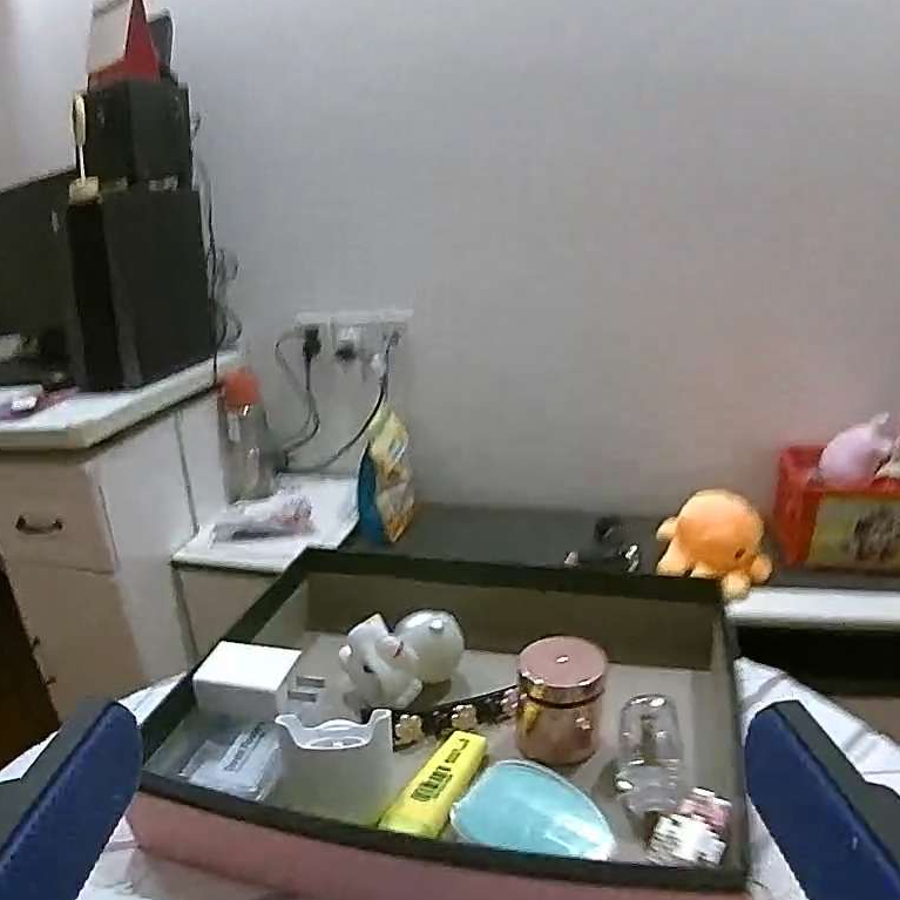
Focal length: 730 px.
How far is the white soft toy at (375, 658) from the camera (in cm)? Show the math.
Physical size ≈ 5.2 cm
Edge pixels: (355, 625), (404, 705)
Apparent size = √((404 − 355)² + (705 − 625)²) = 94 px
Depth = focal length × physical size / apparent size = 730 × 5.2 / 94 = 40.4 cm
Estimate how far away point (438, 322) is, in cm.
135.5
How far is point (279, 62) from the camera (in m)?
1.222
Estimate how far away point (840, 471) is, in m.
1.106
